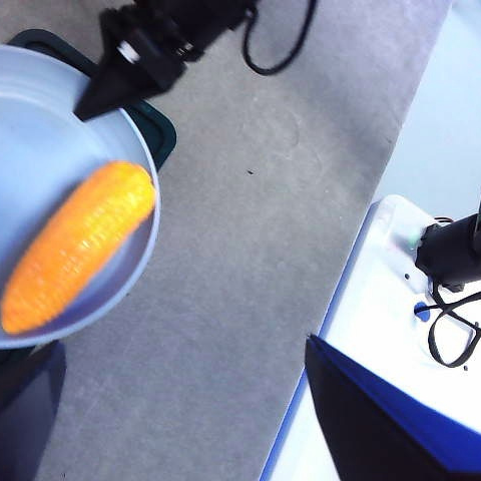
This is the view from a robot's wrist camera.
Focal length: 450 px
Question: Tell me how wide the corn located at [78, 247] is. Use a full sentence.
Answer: To fit around the corn located at [78, 247], the fingers should spread 4.6 cm.

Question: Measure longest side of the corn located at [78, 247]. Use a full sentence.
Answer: The physical length of the corn located at [78, 247] comes to roughly 14.2 cm.

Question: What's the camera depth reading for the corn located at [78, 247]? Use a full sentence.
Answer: Looking through the camera, the corn located at [78, 247] is about 29.7 cm away.

